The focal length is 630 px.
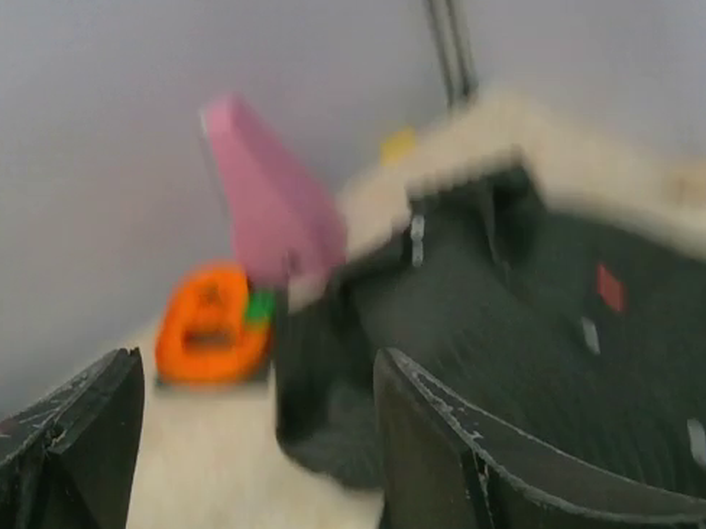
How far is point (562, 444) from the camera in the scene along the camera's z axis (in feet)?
1.295

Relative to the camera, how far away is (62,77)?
22.12 inches

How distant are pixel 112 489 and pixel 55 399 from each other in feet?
0.080

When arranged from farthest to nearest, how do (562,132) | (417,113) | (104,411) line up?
(417,113) → (562,132) → (104,411)

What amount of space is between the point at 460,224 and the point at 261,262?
208 millimetres

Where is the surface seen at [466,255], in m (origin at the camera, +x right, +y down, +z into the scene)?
(0.095, -0.008, 0.555)

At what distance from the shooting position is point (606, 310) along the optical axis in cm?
47.8

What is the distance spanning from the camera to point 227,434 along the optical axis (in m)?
0.566

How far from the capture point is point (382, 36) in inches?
29.28

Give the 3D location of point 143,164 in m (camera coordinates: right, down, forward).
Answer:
(-0.226, -0.109, 0.655)

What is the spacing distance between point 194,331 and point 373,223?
0.225m

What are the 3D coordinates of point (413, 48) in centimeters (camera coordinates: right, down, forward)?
(7.0, -26.2, 77.7)

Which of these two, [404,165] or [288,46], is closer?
[288,46]

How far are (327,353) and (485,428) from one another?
463 mm

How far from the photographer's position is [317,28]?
27.11 inches

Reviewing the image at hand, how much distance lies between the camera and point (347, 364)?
546mm

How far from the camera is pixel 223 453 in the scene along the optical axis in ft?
1.822

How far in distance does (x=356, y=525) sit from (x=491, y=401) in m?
0.156

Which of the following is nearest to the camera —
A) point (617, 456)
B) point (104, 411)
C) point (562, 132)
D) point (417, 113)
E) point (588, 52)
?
point (104, 411)

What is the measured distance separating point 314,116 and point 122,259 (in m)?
0.283

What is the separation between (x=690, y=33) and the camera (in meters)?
0.539

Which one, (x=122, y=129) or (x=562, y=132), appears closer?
(x=122, y=129)
